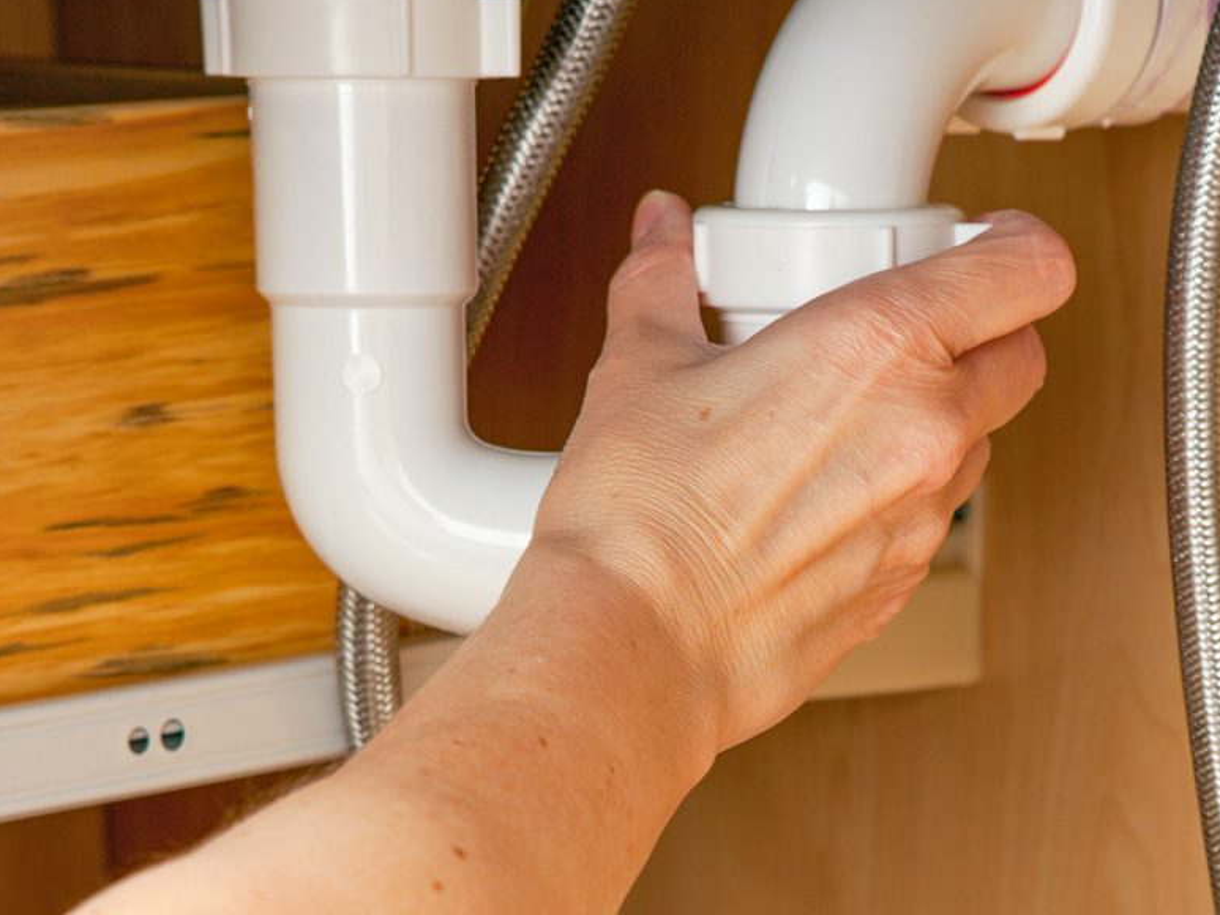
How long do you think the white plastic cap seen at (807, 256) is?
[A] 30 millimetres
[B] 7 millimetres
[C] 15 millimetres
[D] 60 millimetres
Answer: D
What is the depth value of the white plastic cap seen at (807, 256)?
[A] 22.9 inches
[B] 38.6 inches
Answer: A
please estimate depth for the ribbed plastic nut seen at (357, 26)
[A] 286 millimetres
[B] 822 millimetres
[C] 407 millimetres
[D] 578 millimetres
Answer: D
